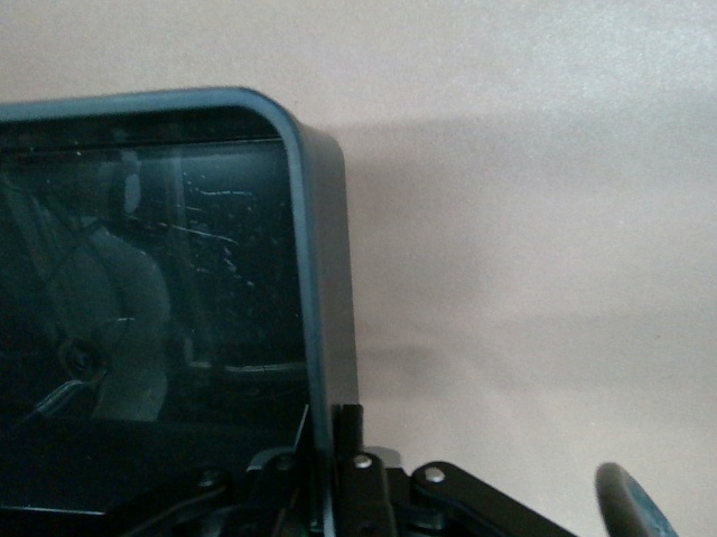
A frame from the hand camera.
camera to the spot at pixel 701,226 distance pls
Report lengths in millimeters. approximately 173 mm
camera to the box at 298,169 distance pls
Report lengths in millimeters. approximately 92 mm
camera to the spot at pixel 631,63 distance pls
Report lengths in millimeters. approximately 159 mm
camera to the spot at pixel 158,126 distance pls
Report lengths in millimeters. approximately 135 mm
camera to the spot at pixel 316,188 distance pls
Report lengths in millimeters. approximately 102 mm
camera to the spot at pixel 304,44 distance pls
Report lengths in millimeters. approximately 171 mm
